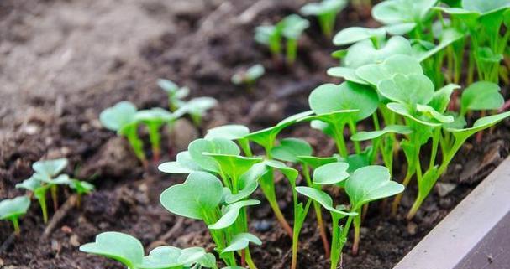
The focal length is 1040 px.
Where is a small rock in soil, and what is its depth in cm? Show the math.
Pixel: (182, 135)
Opposite edges: (174, 151), (189, 121)
Size in the image = √((189 - 174)² + (151 - 121)²) = 34 px
Actual size ≈ 1.7 cm
Distance = focal length · actual size / size in the image = 1040 · 1.7 / 34 = 52.0 cm
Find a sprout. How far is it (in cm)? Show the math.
Pixel: (124, 125)
Opposite edges: (112, 106), (146, 162)
Size in the image = √((146 - 112)² + (162 - 106)²) = 66 px
Actual size ≈ 3.3 cm
Distance = focal length · actual size / size in the image = 1040 · 3.3 / 66 = 52.0 cm
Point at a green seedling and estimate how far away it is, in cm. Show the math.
Pixel: (268, 178)
Opposite edges: (278, 122), (281, 226)
Size in the image = √((281 - 278)² + (226 - 122)²) = 104 px
Actual size ≈ 4.4 cm
Distance = focal length · actual size / size in the image = 1040 · 4.4 / 104 = 44.0 cm
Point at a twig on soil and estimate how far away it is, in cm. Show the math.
Pixel: (59, 215)
Opposite edges: (40, 240), (76, 194)
Size in the image = √((76 - 40)² + (240 - 194)²) = 58 px
Actual size ≈ 2.7 cm
Distance = focal length · actual size / size in the image = 1040 · 2.7 / 58 = 48.4 cm
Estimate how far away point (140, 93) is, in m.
0.575
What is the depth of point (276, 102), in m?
0.574
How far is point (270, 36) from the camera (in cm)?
60.4
